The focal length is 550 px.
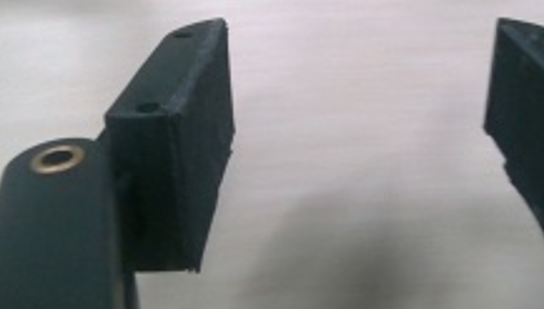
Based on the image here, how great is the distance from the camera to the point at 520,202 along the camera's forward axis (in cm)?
14.0

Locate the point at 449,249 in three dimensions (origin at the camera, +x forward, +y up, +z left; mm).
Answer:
(135, -24, -45)

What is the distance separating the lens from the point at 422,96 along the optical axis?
15.9 centimetres

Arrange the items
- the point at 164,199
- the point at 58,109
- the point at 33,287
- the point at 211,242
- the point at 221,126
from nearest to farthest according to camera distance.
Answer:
the point at 33,287 → the point at 164,199 → the point at 221,126 → the point at 211,242 → the point at 58,109

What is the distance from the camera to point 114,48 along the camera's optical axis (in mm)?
183

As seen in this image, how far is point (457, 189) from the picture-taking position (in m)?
0.143

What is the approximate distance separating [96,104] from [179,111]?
0.101 metres

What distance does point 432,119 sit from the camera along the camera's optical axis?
15.5cm

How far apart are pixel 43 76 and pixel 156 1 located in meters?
0.046

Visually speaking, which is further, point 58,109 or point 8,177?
point 58,109

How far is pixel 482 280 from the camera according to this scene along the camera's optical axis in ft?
0.428

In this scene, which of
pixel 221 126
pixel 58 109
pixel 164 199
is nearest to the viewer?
pixel 164 199

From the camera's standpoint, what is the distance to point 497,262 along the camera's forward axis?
13.3cm

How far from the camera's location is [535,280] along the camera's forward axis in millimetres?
129

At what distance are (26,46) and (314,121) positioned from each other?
0.102 metres

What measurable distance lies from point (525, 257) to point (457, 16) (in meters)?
0.086

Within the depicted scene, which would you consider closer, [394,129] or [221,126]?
[221,126]

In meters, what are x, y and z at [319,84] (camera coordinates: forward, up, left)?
(0.166, 0.022, -0.015)

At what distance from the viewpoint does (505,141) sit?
10.2 cm

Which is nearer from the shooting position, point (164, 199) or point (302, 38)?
point (164, 199)

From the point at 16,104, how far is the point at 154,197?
4.41 inches

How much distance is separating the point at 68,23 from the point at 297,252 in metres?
0.116

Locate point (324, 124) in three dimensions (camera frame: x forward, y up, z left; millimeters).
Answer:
(158, 9, -16)
